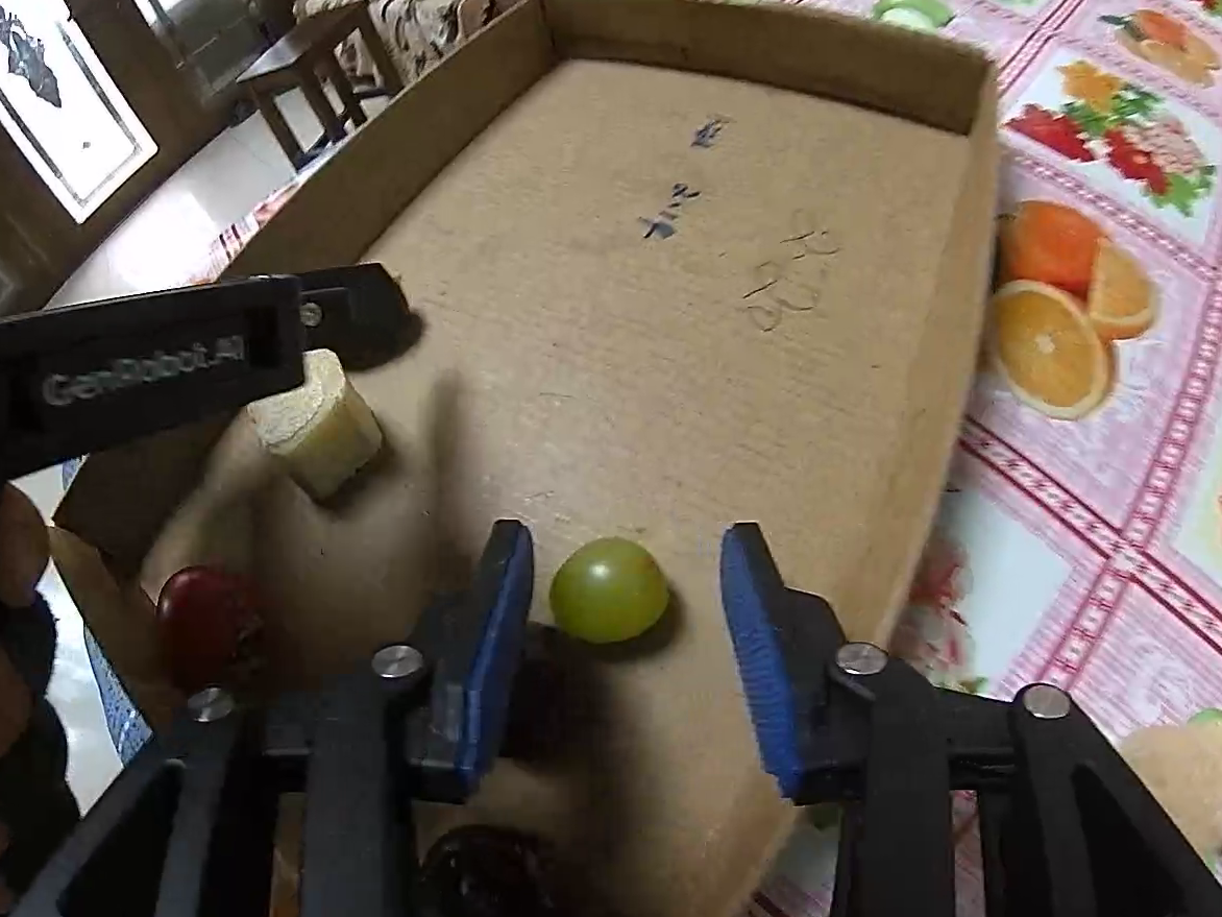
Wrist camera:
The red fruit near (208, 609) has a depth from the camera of 12.6 centimetres.
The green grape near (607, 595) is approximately 2.3 centimetres in width.
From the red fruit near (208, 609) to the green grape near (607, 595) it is 10.0 centimetres.
